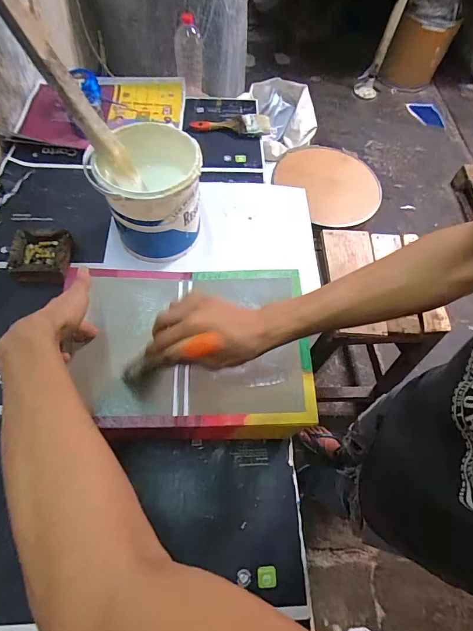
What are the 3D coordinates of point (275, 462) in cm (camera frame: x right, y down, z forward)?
(6.4, 24.3, 56.9)

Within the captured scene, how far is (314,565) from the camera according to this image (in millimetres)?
1200

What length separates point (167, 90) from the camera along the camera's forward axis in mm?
935

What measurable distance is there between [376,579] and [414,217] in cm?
178.9

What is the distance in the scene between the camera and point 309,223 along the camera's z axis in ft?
2.71

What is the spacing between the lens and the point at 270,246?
836mm

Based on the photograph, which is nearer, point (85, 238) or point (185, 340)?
point (185, 340)

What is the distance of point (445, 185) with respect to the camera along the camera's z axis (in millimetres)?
2317

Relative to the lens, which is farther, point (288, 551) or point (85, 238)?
point (85, 238)

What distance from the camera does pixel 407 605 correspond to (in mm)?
1163

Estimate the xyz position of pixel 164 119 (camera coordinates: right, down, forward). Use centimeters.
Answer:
(-19.5, -52.7, 92.1)

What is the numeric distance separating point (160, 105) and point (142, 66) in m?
0.66

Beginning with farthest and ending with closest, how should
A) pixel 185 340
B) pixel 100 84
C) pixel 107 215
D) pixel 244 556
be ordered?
pixel 100 84
pixel 107 215
pixel 244 556
pixel 185 340

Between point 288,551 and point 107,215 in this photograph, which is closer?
point 288,551

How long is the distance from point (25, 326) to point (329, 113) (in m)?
2.57

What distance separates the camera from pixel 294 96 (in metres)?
1.64

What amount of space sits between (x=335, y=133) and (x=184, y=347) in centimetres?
241.5

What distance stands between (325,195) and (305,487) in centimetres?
101.6

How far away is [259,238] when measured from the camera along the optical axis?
824 millimetres

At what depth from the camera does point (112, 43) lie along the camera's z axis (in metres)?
1.32

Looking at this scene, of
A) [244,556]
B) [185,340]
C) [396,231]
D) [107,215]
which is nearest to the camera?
[185,340]

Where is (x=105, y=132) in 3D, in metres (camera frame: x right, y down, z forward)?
(-0.214, -0.298, 0.556)

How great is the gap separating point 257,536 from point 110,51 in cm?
170.8
